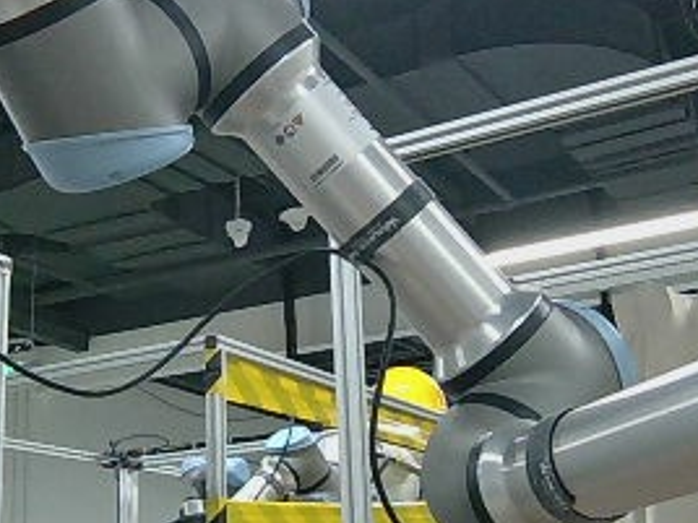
**Question:** How much more distant than point (324, 162) is point (441, 134)? Roughly is fine.
**Answer:** By about 600 mm.

**Question:** Distance of point (691, 409) from the lens? Roughly is fine.
**Answer:** I'd say 676 mm.

**Question:** Camera-to-point (365, 261) range? Roughly is fine.
**Answer:** Somewhere near 964 mm.

**Question:** In this picture, how far from the camera is point (628, 264)? Roughly is fine.
**Answer:** I'd estimate 2025 mm.

**Question:** For the log: distance between point (441, 134) and point (441, 329)? Roughly is fine.
**Answer:** About 656 mm apart.

